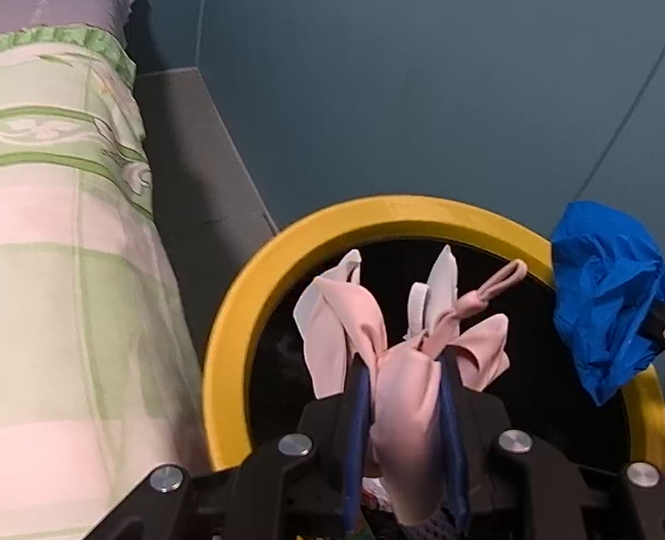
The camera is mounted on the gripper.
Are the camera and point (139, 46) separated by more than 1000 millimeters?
Yes
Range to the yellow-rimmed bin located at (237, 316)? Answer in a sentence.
From the lens, the yellow-rimmed bin located at (237, 316) is about 197 millimeters away.
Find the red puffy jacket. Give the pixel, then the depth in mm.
I don't see a red puffy jacket.
